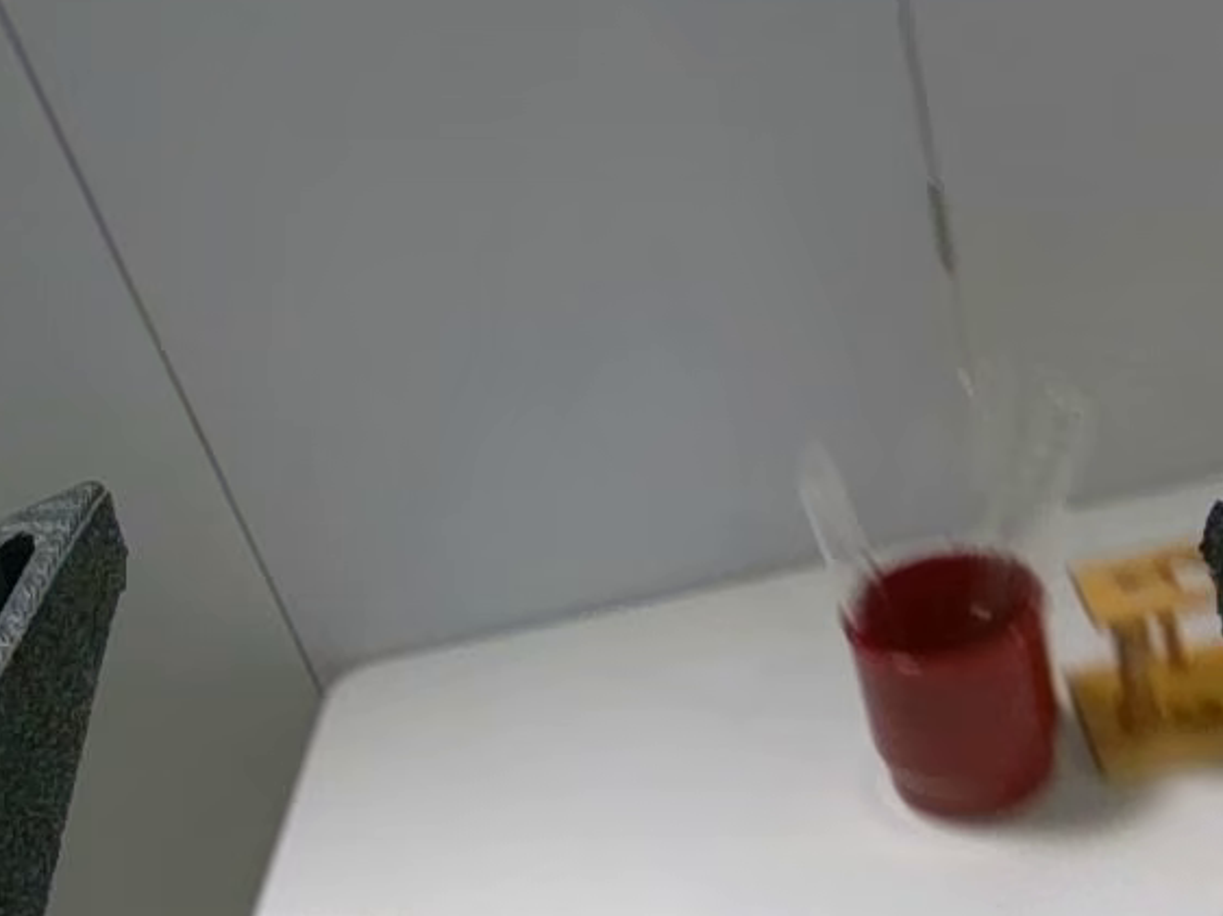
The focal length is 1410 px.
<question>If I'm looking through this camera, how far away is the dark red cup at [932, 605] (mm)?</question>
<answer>596</answer>
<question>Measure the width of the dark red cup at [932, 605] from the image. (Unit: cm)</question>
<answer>7.3</answer>
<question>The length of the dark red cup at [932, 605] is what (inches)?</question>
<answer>4.3</answer>
